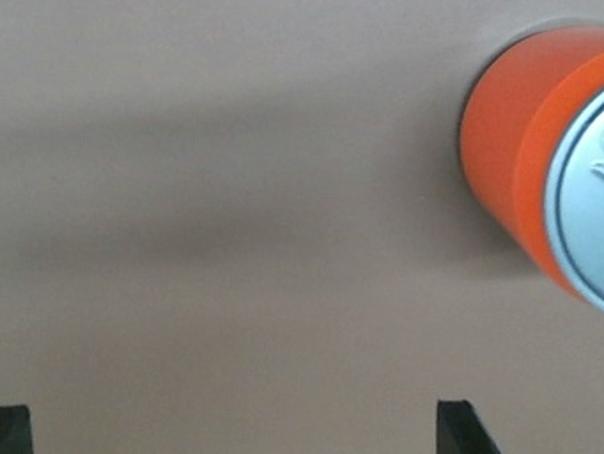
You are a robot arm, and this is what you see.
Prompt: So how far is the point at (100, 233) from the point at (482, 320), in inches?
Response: 14.2 inches

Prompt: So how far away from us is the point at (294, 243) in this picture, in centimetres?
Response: 62.7 centimetres

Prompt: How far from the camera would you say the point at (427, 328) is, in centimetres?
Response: 64.9 centimetres

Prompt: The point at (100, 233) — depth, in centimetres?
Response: 63.0 centimetres

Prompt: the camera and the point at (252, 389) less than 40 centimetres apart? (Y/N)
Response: N

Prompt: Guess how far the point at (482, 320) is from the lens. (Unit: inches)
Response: 25.4 inches

